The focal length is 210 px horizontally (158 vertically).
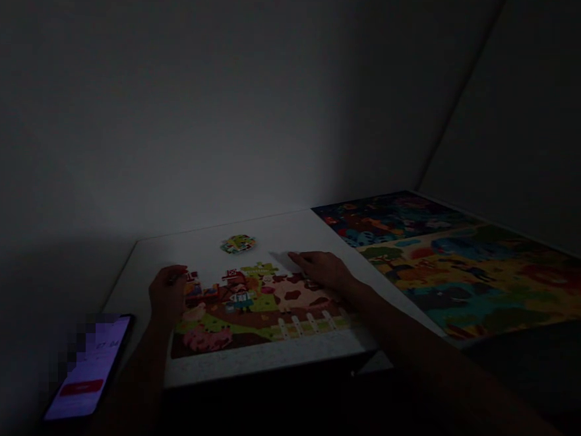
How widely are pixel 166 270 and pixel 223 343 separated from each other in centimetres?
18.6

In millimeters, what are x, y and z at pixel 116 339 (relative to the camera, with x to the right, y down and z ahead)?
(-296, 281, 291)

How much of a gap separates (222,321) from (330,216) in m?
0.456

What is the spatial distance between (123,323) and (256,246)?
1.108 feet

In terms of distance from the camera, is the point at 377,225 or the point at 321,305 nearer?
the point at 321,305

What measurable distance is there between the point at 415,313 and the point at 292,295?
188 millimetres

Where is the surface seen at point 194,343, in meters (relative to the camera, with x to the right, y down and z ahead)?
(-0.154, 0.273, 0.305)

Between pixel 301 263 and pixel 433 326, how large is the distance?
0.212 metres

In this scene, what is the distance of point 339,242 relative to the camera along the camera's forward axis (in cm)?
53.7

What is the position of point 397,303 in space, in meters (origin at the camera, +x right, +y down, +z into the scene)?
(0.170, 0.187, 0.392)

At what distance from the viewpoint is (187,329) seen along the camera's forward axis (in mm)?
323

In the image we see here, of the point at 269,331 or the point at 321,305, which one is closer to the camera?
the point at 269,331

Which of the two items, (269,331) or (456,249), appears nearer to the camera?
(269,331)

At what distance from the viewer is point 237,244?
0.500 m

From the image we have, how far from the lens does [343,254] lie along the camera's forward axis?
0.500 meters

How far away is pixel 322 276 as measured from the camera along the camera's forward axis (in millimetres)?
402

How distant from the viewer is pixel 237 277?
1.414 feet

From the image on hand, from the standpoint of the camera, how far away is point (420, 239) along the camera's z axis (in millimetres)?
550

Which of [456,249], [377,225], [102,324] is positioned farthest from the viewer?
[377,225]

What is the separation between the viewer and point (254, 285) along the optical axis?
0.414 m

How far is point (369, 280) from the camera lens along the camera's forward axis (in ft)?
1.434

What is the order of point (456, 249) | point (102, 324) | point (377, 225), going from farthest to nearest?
point (377, 225), point (456, 249), point (102, 324)

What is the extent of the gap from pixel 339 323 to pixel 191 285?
10.75 inches
